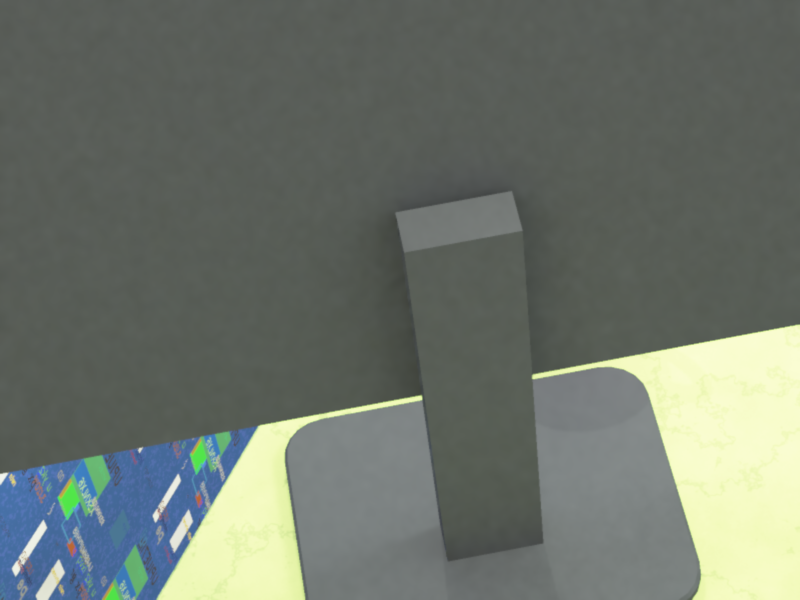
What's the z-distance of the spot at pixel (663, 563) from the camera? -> 108.1 centimetres.
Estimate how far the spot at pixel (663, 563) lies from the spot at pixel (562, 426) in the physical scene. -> 10.9 centimetres.
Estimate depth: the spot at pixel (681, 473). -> 112.9 centimetres.
